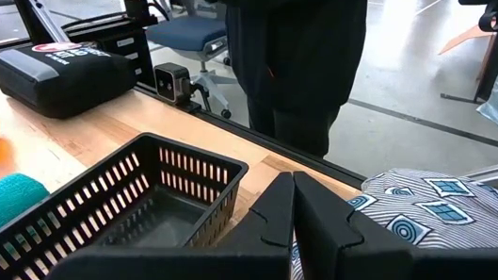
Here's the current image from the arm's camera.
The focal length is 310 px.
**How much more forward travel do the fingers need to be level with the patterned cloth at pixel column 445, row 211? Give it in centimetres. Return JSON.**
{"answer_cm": 5.3}

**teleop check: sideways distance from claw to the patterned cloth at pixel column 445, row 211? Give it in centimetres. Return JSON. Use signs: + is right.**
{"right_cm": 9.5}

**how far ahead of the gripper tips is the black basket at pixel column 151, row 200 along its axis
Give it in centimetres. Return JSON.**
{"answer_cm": 14.0}

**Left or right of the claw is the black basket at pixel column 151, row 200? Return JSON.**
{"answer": "left"}

